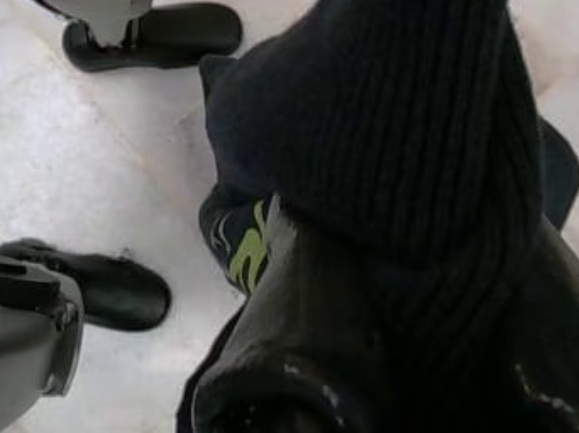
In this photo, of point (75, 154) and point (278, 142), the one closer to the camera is point (278, 142).
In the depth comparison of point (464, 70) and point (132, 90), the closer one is point (464, 70).
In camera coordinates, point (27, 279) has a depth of thirty-nine centimetres.
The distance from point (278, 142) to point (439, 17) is two centimetres.
